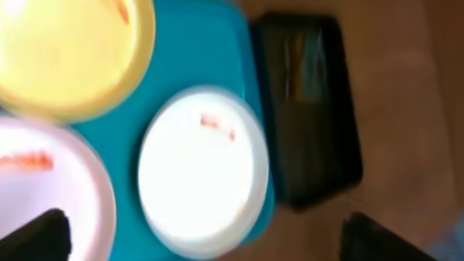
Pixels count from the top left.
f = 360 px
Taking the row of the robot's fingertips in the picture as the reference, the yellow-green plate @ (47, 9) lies above it.
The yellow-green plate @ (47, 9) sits 29.8 cm from the gripper's fingertips.
